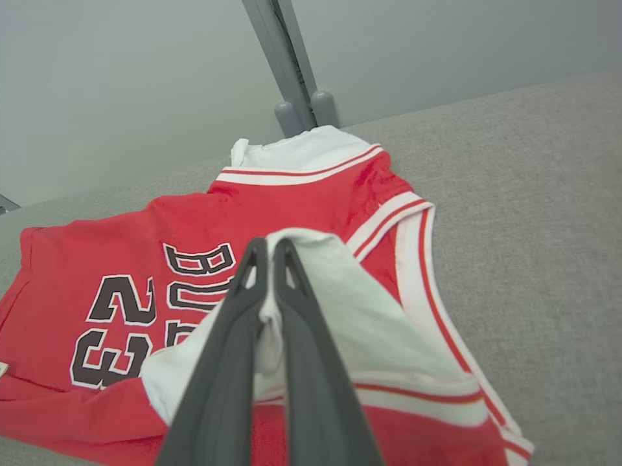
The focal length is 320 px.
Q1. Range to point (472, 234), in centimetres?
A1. About 21.4 cm from the camera.

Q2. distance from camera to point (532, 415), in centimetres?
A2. I'd say 15.6 cm.

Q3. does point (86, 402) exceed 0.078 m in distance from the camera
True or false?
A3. True.

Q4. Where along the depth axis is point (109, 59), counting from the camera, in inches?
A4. Looks like 20.2 in.

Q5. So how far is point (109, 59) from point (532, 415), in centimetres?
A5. ~70.1 cm

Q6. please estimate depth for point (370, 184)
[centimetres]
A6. Depth: 24.9 cm.

